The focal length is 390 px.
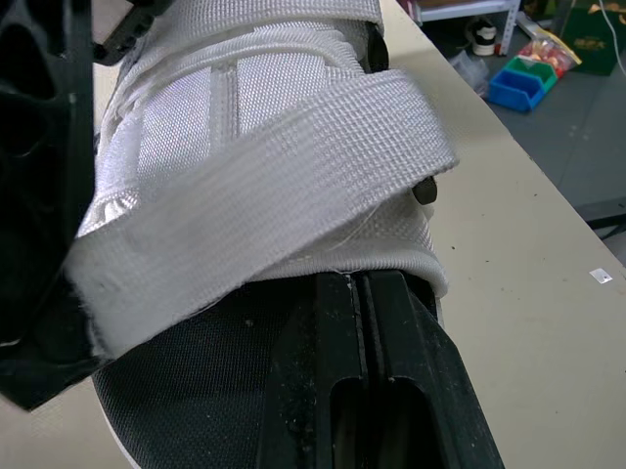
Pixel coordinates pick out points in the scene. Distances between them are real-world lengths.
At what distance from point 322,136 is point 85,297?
0.163 feet

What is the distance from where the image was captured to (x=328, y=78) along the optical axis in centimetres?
9.1

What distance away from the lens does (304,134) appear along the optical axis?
0.229ft

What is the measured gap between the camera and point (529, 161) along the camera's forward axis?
20.7 cm

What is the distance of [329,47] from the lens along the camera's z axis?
9.8 cm

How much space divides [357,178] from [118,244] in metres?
0.044

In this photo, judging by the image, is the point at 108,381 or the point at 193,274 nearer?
the point at 193,274

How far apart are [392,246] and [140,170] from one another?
0.061m

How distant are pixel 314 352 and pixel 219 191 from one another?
3.2cm

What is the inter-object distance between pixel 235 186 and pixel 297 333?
0.092 ft

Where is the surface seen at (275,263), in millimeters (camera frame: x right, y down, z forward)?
(-7, 5, 69)

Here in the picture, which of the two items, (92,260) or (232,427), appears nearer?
(92,260)

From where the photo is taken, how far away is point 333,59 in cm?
9.6

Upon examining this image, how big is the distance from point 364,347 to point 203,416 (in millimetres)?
49

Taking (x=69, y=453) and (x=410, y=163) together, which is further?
(x=69, y=453)

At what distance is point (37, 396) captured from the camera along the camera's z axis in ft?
0.206

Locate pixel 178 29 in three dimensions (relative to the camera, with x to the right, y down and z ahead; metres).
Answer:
(-0.035, -0.053, 0.099)

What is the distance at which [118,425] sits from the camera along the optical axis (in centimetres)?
8.8

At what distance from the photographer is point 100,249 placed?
0.210 feet

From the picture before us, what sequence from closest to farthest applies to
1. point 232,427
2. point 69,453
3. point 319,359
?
point 319,359
point 232,427
point 69,453

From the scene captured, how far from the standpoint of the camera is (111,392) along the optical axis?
9.2 centimetres

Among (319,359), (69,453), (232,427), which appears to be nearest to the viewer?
(319,359)

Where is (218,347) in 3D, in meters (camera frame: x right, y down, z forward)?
(-0.025, 0.030, 0.100)
